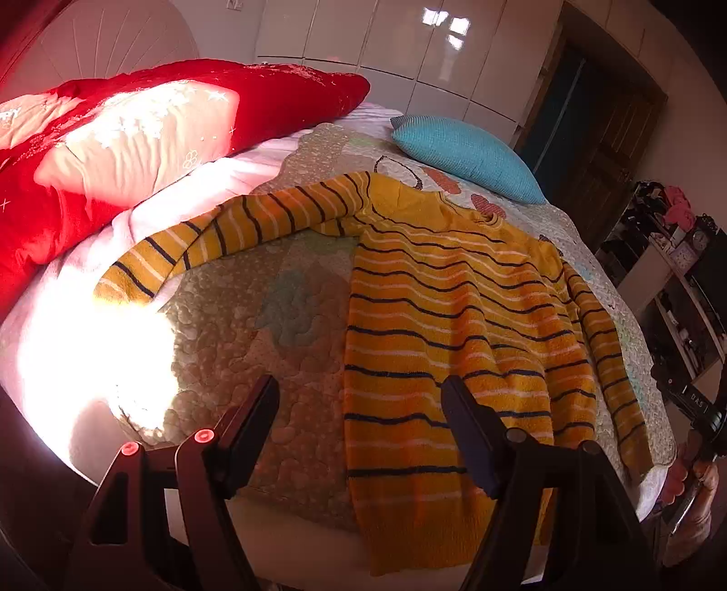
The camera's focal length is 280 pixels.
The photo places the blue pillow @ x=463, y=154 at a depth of 55.6 centimeters.
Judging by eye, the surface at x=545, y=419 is 18.8 centimeters from the camera.
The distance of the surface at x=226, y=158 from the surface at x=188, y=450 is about 53.4 centimeters.
